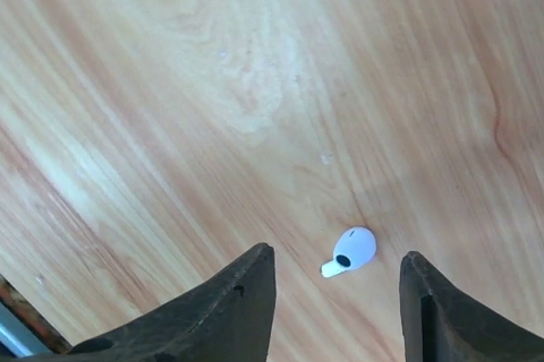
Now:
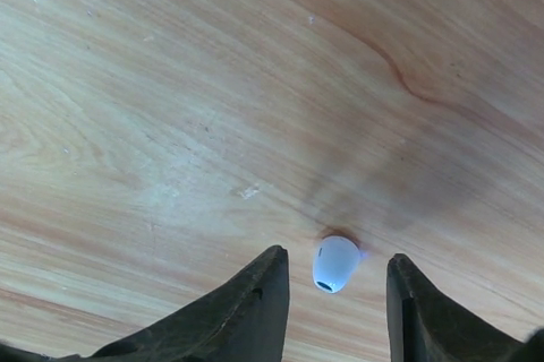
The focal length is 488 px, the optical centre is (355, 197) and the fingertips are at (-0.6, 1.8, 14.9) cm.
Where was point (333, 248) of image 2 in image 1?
[356, 236]
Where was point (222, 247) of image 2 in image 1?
[265, 198]
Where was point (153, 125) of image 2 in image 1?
[309, 70]
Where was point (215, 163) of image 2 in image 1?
[326, 122]
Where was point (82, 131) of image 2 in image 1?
[251, 46]
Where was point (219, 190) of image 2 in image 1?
[308, 145]
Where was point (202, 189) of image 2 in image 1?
[296, 138]
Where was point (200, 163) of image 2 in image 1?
[314, 116]
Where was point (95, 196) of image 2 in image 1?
[207, 101]
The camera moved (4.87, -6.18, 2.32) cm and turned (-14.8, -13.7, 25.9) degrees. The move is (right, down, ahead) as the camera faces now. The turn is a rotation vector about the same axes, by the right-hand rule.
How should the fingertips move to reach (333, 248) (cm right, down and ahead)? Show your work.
Match in image 1: (356, 236)
Lens distortion: small
Without the rotation = (356, 236) rotated by (14.8, 13.7, -25.9) degrees = (461, 80)
Disparity in y = 80 − 248 = -168 px
Pixels from centre = 80 − 197 = -117 px
Depth = (focal length × move down − pixels from centre × move ahead) / disparity = (488 × (-6.18) − (-117) × 2.32) / (-168) = (-3015.84 − (-271.44)) / (-168) = -2744.4 / (-168) = 16.3 cm
Right of the camera = (x − centre x) × depth / focal length = (333 − 355) × 16.3 / 488 = -0.7 cm
Down from the camera = (y − centre y) × depth / focal length = (248 − 197) × 16.3 / 488 = 1.7 cm
From the fingertips = (right, down, depth) − fingertips = (-0.7, 1.7, 16.3) − (-0.6, 1.8, 14.9) = (-0.1, -0.1, 1.4) cm
Would closing now pinch that exact spot? maybe
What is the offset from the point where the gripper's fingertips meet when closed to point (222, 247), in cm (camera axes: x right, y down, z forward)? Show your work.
Match in image 1: (265, 198)
Lens distortion: small
Without the rotation = (265, 198) rotated by (14.8, 13.7, -25.9) degrees = (360, 88)
Disparity in y = 88 − 247 = -159 px
Pixels from centre = 88 − 197 = -109 px
Depth = (focal length × move down − pixels from centre × move ahead) / disparity = (488 × (-6.18) − (-109) × 2.32) / (-159) = (-3015.84 − (-252.88)) / (-159) = -2762.96 / (-159) = 17.4 cm
Right of the camera = (x − centre x) × depth / focal length = (222 − 355) × 17.4 / 488 = -4.7 cm
Down from the camera = (y − centre y) × depth / focal length = (247 − 197) × 17.4 / 488 = 1.8 cm
From the fingertips = (right, down, depth) − fingertips = (-4.7, 1.8, 17.4) − (-0.6, 1.8, 14.9) = (-4.1, 0.0, 2.5) cm
Would closing now pinch that exact spot? no
